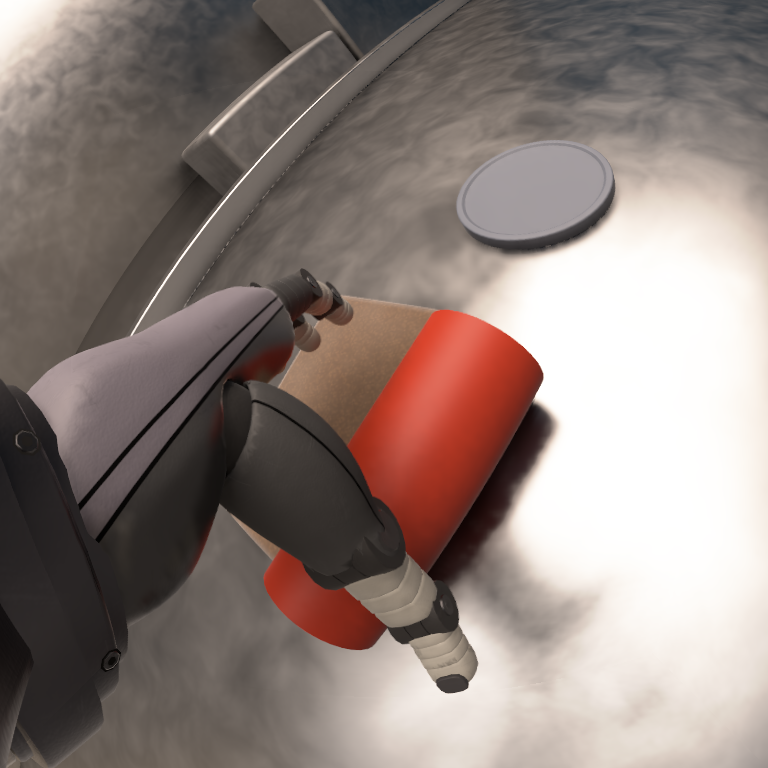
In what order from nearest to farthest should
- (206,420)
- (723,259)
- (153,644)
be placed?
(206,420) < (723,259) < (153,644)

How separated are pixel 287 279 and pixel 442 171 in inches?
9.98

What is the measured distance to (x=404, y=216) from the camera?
32.1cm

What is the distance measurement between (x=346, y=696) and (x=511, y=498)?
13.3 cm

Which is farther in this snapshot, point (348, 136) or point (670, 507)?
point (348, 136)

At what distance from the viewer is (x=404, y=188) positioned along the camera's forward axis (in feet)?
1.131

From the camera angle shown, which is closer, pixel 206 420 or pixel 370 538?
pixel 206 420

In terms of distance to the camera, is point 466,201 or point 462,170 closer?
point 466,201

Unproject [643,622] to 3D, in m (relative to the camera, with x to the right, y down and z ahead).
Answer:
(0.102, 0.094, 0.113)

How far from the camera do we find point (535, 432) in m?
0.179

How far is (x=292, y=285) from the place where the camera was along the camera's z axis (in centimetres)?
14.5

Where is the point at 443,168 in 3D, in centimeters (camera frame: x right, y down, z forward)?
(5.5, -19.9, 32.8)

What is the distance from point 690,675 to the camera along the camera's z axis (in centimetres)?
9.1

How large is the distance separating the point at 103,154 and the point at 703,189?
4.342ft

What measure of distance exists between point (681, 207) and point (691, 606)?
0.218 m

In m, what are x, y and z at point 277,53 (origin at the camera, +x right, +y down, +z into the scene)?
(-0.393, -1.220, 1.078)

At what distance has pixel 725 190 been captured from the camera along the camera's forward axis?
0.165 meters

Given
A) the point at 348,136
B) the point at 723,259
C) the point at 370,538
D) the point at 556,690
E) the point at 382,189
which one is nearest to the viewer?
the point at 370,538

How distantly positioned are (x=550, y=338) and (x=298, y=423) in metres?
0.160

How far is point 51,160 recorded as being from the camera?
0.712m

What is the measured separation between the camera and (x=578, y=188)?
0.222 metres

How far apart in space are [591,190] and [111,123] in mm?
1277

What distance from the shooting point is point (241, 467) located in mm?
72
